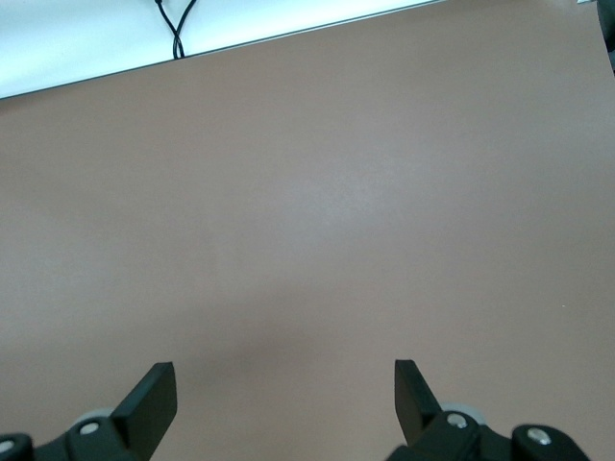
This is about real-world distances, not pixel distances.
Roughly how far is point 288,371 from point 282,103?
1.539 feet

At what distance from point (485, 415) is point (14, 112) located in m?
0.983

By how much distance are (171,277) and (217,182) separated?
18.2 cm

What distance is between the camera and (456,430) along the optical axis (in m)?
0.099

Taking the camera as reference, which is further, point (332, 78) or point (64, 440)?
point (332, 78)

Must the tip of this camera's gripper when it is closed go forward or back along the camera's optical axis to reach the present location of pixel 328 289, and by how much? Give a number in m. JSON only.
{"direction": "forward", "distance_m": 0.484}

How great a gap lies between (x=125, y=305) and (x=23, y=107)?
15.58 inches

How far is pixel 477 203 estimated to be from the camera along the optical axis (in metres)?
0.655

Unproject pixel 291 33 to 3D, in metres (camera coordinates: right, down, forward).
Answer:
(-0.033, -0.356, 0.662)

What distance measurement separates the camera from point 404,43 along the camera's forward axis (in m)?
0.662

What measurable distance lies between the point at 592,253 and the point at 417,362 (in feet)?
1.209

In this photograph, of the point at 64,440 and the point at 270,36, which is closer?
the point at 64,440

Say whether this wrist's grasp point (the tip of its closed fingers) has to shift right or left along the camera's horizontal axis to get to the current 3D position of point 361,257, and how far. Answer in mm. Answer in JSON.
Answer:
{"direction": "right", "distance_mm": 101}

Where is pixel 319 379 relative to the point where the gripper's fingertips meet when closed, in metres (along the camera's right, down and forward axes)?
(0.027, 0.197, 0.479)

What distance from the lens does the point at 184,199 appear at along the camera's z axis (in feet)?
2.127

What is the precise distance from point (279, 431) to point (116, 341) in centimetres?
32.2

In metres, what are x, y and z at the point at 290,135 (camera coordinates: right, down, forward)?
(-0.034, -0.169, 0.654)

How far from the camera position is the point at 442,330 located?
0.648 m

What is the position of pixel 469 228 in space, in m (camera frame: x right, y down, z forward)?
(0.281, -0.007, 0.654)

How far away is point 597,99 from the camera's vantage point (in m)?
0.664

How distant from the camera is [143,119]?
2.138 ft

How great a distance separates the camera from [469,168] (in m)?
0.657

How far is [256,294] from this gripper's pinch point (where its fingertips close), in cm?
49.1

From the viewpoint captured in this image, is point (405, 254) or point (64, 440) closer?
point (64, 440)

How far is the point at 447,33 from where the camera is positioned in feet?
2.178
